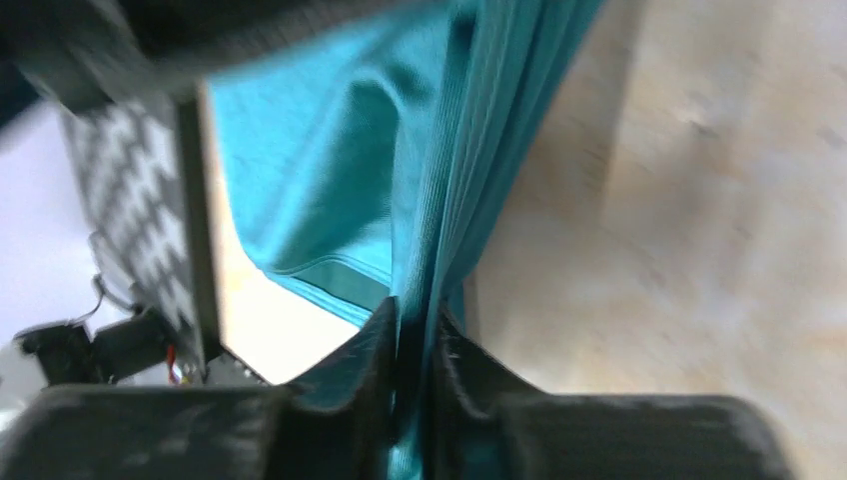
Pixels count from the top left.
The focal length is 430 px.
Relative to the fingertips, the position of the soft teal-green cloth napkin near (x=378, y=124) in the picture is higher.
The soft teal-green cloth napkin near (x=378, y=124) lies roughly 7 cm from the fingertips.
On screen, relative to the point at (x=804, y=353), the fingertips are higher.
